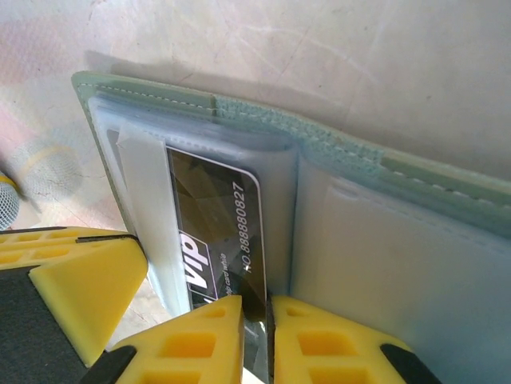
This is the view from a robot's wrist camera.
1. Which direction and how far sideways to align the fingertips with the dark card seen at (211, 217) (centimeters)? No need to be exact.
left: 1 cm
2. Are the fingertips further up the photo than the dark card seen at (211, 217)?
no
